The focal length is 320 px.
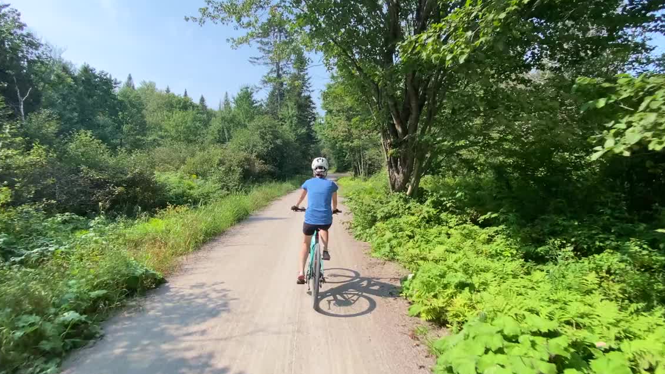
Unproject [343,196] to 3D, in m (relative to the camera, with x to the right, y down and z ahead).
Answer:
(0.56, 0.50, 16.41)

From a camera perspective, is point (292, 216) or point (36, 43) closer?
point (292, 216)

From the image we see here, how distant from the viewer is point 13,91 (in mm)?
22872

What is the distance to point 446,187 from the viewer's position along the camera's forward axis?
910 centimetres

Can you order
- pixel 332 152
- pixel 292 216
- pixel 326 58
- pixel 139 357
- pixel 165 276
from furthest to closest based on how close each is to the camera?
pixel 332 152
pixel 292 216
pixel 326 58
pixel 165 276
pixel 139 357

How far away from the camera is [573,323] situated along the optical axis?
2984mm

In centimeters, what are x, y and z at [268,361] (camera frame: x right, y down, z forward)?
(-61, 166, 297)

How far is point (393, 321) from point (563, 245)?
3400mm

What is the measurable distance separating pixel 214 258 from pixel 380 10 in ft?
24.4

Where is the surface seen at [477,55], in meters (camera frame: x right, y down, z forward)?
(2.39, -2.19, 5.36)

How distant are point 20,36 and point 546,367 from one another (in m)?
33.2

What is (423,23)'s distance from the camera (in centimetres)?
808

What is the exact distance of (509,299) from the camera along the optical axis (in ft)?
11.1

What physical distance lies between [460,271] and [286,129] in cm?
2887

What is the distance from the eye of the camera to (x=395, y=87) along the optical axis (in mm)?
8786

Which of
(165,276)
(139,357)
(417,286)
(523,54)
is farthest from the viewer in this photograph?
(523,54)

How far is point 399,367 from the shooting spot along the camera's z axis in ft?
9.61

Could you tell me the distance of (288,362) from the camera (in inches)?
117

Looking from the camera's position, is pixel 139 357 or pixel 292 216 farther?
pixel 292 216

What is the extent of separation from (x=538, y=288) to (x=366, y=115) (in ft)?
25.0

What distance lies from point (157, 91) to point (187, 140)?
34.6 meters

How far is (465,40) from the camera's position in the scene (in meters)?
4.91

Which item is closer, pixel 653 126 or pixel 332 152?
pixel 653 126
